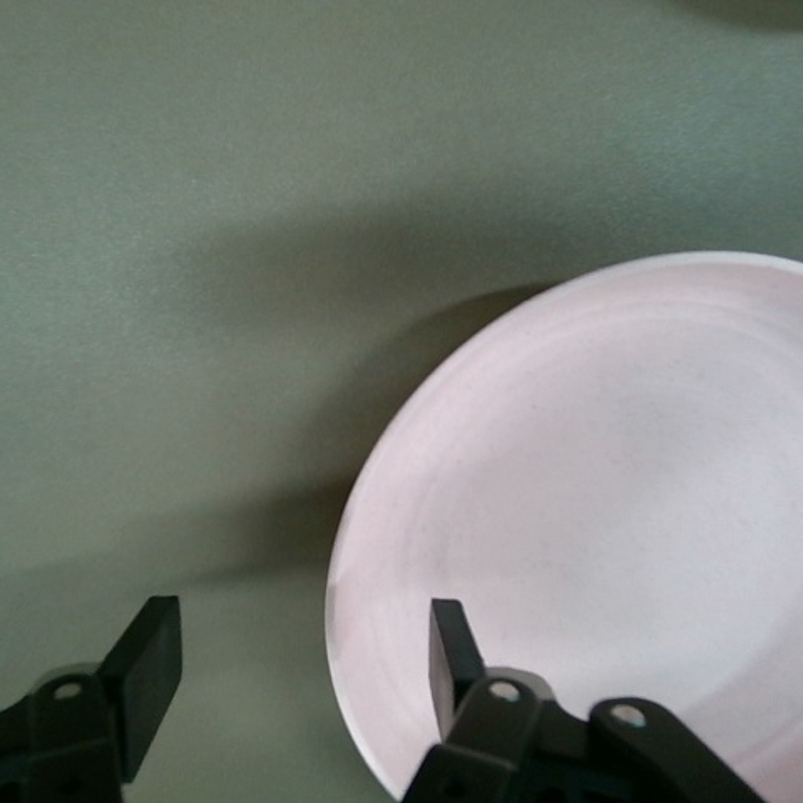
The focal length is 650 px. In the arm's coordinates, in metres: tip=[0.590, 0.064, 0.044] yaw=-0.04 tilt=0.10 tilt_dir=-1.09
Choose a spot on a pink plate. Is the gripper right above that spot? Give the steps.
Pink plate: at (639, 521)
Spot straight below the gripper: (304, 581)
Offset right in the image ≈ 0.107 m
Offset up in the image ≈ 0.016 m
Image right, in the arm's axes = (cos(yaw), sin(yaw)) = (cos(-0.04), sin(-0.04)) = (0.999, -0.040)
Image up, in the arm's axes = (-sin(yaw), cos(yaw)) = (0.040, 0.999)
Move = offset right × image right + offset up × image up = 0.107 × (0.999, -0.040) + 0.016 × (0.040, 0.999) = (0.108, 0.012) m
New position = tip + move = (0.590, 0.064) + (0.108, 0.012) = (0.698, 0.076) m
Length of the move = √(0.108² + 0.012²) = 0.109 m
Lined up (within 0.02 m)? 0.109 ≥ 0.02, so no
